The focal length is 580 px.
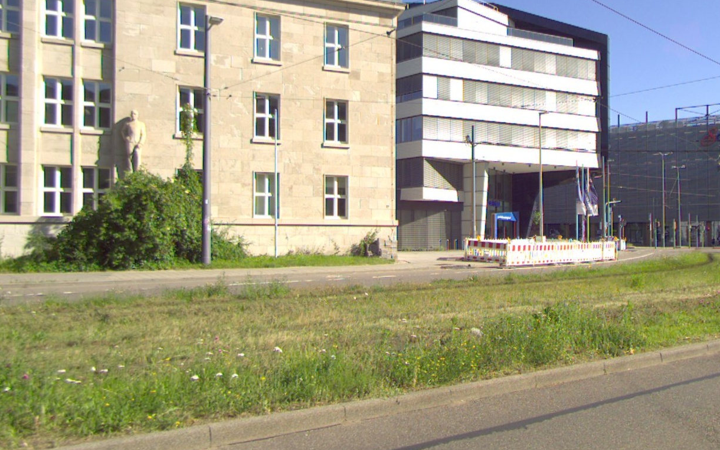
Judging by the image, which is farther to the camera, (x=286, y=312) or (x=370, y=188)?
(x=370, y=188)

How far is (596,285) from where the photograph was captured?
1359 cm

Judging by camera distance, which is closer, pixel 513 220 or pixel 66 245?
pixel 66 245

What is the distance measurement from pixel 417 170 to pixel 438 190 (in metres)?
2.91

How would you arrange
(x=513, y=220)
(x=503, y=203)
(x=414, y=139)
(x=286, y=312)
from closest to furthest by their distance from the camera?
(x=286, y=312) < (x=414, y=139) < (x=513, y=220) < (x=503, y=203)

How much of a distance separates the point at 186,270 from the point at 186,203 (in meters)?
3.10

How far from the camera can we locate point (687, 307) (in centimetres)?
923

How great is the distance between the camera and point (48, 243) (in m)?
20.3

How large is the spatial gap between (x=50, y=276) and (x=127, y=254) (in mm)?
2494

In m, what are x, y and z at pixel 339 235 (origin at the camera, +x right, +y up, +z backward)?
(-0.97, -0.48, -27.95)

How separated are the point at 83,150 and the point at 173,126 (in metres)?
3.62

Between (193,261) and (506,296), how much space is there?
1390cm

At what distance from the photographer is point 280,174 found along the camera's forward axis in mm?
27250

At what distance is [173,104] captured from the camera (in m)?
26.1

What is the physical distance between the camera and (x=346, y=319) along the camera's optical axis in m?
8.86

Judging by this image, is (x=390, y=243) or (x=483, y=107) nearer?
(x=390, y=243)

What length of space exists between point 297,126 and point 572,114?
131 ft

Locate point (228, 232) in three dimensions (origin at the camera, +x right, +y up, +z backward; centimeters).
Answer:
(-582, -33, -2653)

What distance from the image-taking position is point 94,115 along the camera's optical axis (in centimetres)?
2565

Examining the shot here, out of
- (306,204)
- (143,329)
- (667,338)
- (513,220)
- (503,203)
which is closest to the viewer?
(667,338)

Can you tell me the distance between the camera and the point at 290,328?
8.38 metres

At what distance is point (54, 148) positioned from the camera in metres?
25.0

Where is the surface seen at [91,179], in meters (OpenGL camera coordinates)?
(-11.16, 1.85, -25.52)
